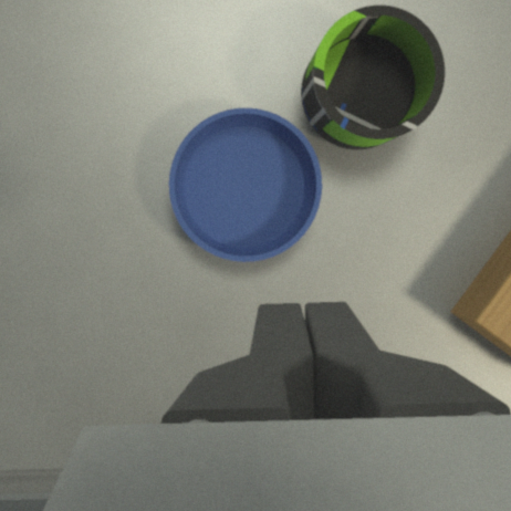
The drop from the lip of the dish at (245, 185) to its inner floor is 13 mm.
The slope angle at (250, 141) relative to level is 0 deg.
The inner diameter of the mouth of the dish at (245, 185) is 53 mm.
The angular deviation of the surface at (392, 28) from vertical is 0 deg.
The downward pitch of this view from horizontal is 85 deg.
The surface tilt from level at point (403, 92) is 0 deg.
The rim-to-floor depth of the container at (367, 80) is 25 mm.
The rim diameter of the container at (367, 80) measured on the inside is 39 mm.
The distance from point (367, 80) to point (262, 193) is 59 mm.
